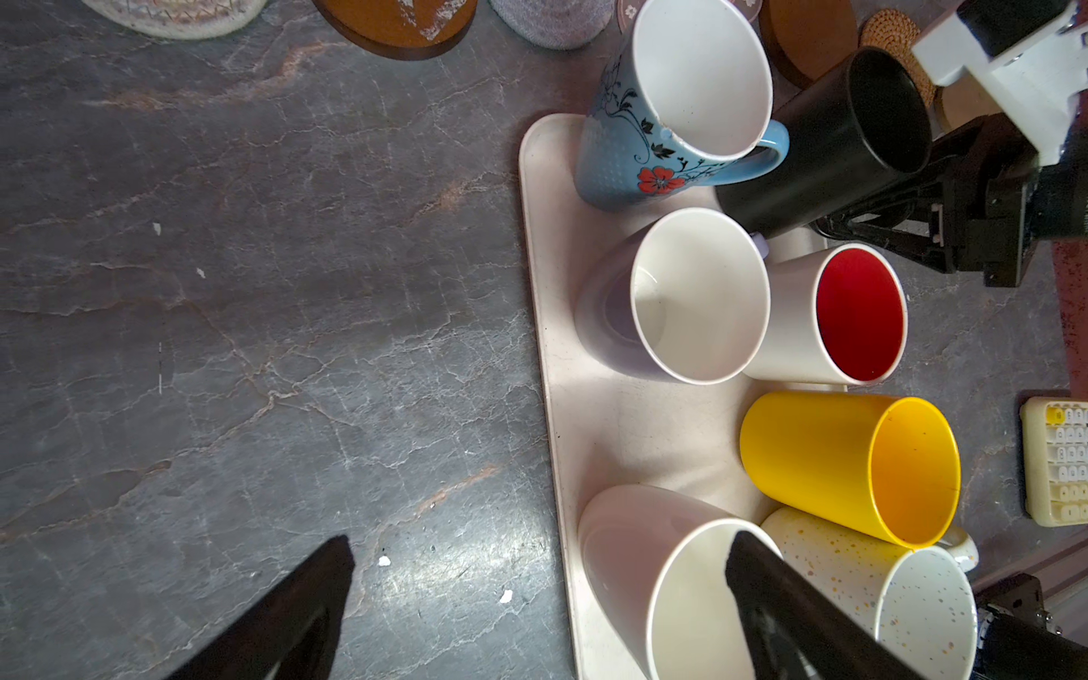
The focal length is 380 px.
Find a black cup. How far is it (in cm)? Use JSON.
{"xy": [802, 192], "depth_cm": 25.1}
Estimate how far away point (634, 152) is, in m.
0.19
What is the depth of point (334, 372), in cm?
22.3
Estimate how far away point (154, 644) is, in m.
0.19
